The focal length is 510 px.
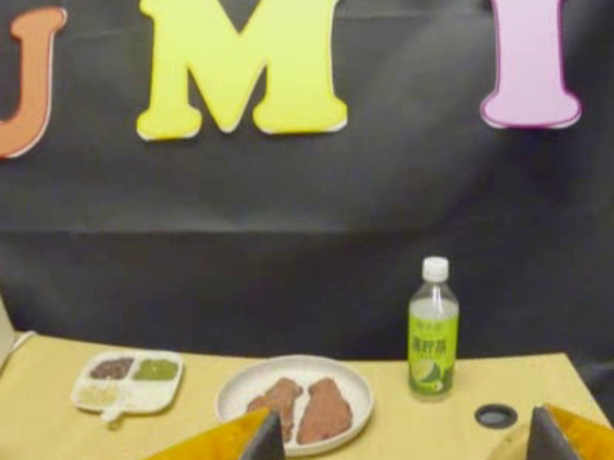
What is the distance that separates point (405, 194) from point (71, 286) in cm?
66.5

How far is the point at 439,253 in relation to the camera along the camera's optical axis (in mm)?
806

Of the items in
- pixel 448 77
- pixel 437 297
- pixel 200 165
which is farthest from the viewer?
pixel 200 165

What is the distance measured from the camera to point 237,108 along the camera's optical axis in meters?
0.800

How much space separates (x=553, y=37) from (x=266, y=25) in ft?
1.589

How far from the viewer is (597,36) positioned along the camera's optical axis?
68.1cm

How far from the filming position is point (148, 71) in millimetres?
793

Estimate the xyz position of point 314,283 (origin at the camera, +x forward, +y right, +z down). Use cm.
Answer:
(84.3, 1.2, 10.5)

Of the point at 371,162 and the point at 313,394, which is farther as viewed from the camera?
the point at 371,162

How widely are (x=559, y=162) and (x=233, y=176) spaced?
553 millimetres

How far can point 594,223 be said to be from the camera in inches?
29.87

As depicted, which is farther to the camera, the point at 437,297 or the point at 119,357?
the point at 119,357

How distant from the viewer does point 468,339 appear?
835mm

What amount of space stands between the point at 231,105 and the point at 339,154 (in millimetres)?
206

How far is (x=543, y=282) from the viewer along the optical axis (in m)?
0.794

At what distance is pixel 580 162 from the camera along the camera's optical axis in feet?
2.425

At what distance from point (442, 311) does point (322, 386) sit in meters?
0.208

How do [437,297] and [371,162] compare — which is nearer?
[437,297]

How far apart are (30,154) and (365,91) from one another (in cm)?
64.3

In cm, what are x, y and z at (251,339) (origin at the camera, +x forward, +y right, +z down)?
(88.0, -10.6, 22.4)

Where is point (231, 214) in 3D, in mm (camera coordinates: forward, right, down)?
(835, -129, -29)

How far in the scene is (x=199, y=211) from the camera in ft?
2.753

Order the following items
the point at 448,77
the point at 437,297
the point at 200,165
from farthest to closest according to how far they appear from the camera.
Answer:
the point at 200,165, the point at 448,77, the point at 437,297
